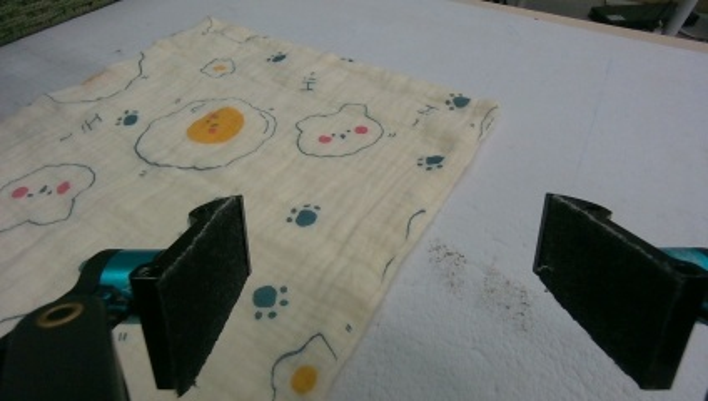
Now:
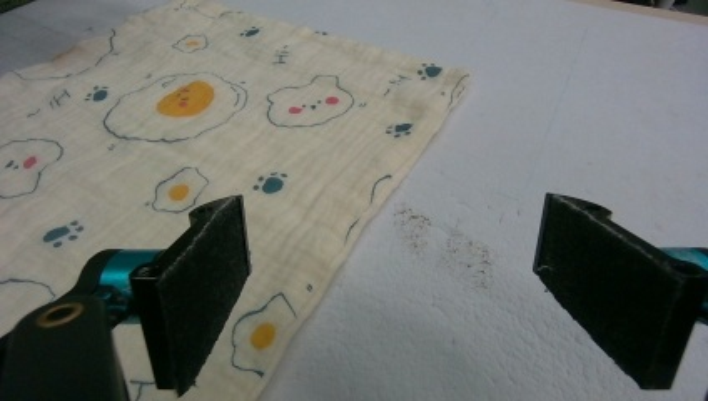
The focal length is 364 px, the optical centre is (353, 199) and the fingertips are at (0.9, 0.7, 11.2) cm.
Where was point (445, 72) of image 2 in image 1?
[473, 103]
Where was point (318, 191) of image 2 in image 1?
[352, 225]
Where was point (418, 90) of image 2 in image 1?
[447, 121]
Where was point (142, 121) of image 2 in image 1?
[173, 147]
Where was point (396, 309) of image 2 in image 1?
[436, 352]
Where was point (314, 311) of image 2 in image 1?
[354, 352]
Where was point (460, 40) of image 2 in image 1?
[485, 71]
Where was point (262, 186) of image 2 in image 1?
[296, 218]
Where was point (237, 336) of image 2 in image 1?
[277, 378]
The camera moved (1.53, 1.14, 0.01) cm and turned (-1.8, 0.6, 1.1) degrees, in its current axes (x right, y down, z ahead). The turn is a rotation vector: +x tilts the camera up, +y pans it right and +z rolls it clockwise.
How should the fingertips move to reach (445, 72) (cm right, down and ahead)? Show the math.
Same point in image 1: (473, 103)
Lens distortion: small
Without the rotation = (473, 103) rotated by (1.8, -0.6, -1.1) degrees = (468, 89)
Disparity in x = 468 − 445 = 23 px
Pixels from centre = 468 − 353 = 115 px
Depth = (focal length × move right − pixels from centre × move ahead) / disparity = (364 × 1.53 − 115 × 0.01) / 23 = (556.92 − 1.15) / 23 = 555.77 / 23 = 24.2 cm
Right of the camera = (x − centre x) × depth / focal length = (445 − 353) × 24.2 / 364 = 6.1 cm
Down from the camera = (y − centre y) × depth / focal length = (72 − 199) × 24.2 / 364 = -8.4 cm
From the fingertips = (right, down, depth) − fingertips = (6.1, -8.4, 24.2) − (0.9, 0.7, 11.2) = (5.2, -9.1, 13.0) cm
If I closed now, would that point be between the fingertips? no
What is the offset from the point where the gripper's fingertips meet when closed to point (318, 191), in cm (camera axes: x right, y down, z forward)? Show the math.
Same point in image 1: (352, 225)
Lens distortion: small
Without the rotation = (352, 225) rotated by (1.8, -0.6, -1.1) degrees = (349, 214)
Disparity in x = 349 − 318 = 31 px
Pixels from centre = 349 − 353 = -4 px
Depth = (focal length × move right − pixels from centre × move ahead) / disparity = (364 × 1.53 − (-4) × 0.01) / 31 = (556.92 − (-0.04)) / 31 = 556.96 / 31 = 18.0 cm
Right of the camera = (x − centre x) × depth / focal length = (318 − 353) × 18.0 / 364 = -1.7 cm
Down from the camera = (y − centre y) × depth / focal length = (191 − 199) × 18.0 / 364 = -0.4 cm
From the fingertips = (right, down, depth) − fingertips = (-1.7, -0.4, 18.0) − (0.9, 0.7, 11.2) = (-2.6, -1.1, 6.8) cm
If I closed now, would that point be between the fingertips? no
